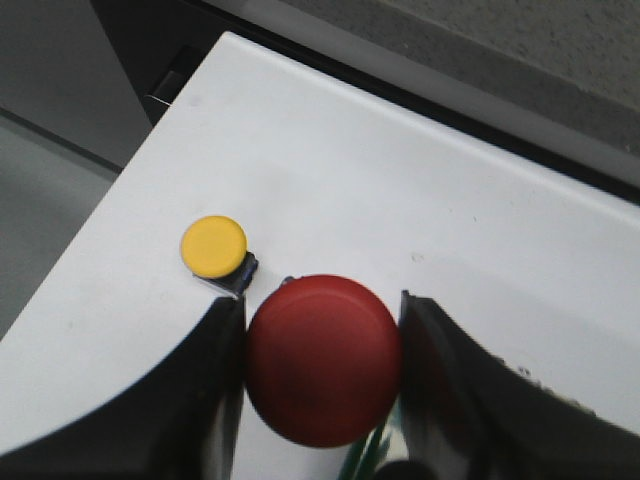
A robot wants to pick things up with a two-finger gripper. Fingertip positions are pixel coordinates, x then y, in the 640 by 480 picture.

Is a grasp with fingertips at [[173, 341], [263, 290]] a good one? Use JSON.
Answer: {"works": false, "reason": "slips"}

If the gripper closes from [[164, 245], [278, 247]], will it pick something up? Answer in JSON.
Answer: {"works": true}

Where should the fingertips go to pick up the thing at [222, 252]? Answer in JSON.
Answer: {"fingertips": [[176, 282], [263, 237]]}

